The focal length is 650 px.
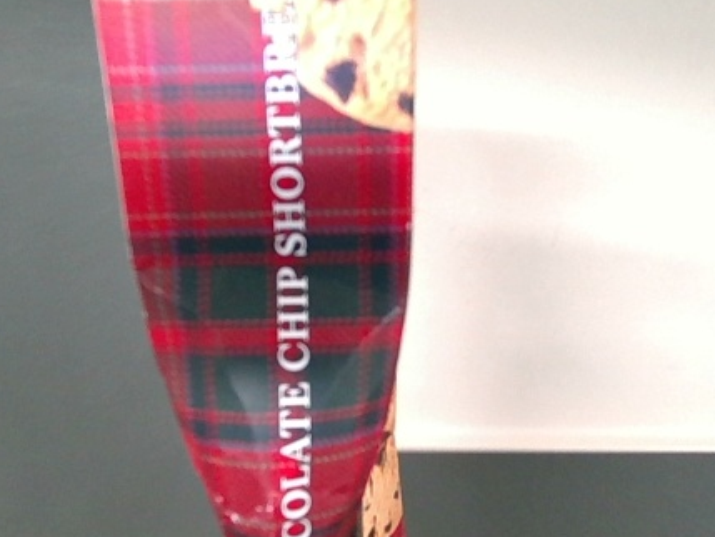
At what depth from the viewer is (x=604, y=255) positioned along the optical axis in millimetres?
381

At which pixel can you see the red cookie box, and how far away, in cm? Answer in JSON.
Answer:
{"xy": [280, 272], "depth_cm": 8.0}

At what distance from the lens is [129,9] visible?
0.240 feet

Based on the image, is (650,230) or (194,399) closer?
(194,399)

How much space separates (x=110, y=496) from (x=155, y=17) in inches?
15.79

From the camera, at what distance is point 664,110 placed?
365 mm

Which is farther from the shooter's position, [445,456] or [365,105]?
[445,456]

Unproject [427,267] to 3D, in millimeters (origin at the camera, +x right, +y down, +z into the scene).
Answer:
(41, 0, 381)

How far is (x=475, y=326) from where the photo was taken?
1.271 ft

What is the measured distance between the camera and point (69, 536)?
0.412 metres

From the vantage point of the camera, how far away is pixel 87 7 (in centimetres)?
34.8

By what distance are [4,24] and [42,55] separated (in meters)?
0.024

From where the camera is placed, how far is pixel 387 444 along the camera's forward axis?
0.550ft

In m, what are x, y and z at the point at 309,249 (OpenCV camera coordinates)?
(-0.006, -0.002, 0.080)

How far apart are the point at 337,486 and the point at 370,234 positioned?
1.39 inches

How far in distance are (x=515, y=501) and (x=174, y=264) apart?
383 mm

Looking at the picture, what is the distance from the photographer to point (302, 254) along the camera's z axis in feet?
0.262
